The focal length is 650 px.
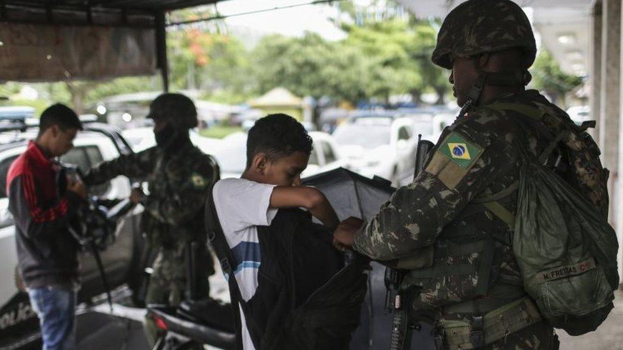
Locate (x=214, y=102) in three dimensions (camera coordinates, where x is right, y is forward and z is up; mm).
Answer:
(-6989, 46625, 5179)

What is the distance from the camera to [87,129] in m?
5.90

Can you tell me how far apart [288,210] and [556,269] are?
0.87 metres

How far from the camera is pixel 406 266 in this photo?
2145 mm

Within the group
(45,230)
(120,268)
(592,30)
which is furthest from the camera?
(592,30)

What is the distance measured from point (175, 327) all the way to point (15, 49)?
2.31m

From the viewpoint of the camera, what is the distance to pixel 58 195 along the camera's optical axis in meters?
3.96

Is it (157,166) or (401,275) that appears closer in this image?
(401,275)

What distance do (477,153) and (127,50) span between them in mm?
4012

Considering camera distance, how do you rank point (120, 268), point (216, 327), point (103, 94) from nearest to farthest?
point (216, 327), point (120, 268), point (103, 94)

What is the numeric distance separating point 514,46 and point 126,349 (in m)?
4.01

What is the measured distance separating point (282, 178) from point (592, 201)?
1055 millimetres

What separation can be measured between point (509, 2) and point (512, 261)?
0.87m

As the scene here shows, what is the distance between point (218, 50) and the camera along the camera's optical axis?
39000mm

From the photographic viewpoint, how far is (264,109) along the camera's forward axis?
37.7m

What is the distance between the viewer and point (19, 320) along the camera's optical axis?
184 inches

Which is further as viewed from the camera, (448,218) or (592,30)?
(592,30)

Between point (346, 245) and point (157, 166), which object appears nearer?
point (346, 245)

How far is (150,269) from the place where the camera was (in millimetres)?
5855

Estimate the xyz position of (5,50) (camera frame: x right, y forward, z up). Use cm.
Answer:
(-201, 427, 82)

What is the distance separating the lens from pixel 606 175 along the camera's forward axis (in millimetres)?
2287

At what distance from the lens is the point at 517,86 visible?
7.25ft

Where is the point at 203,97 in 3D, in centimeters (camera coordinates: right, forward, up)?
(-791, 4750, 565)
